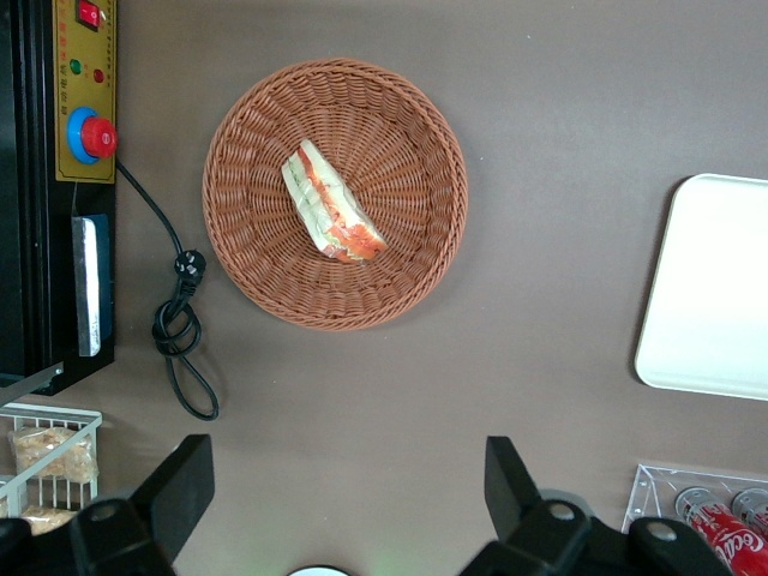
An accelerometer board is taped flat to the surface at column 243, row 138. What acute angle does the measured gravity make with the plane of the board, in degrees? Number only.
33

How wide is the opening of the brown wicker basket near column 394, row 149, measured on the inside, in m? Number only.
0.273

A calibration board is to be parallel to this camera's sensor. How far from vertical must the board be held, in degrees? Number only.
79

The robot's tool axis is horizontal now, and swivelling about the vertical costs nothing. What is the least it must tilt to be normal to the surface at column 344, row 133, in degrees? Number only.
87

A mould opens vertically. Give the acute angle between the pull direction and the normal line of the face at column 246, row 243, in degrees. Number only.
55

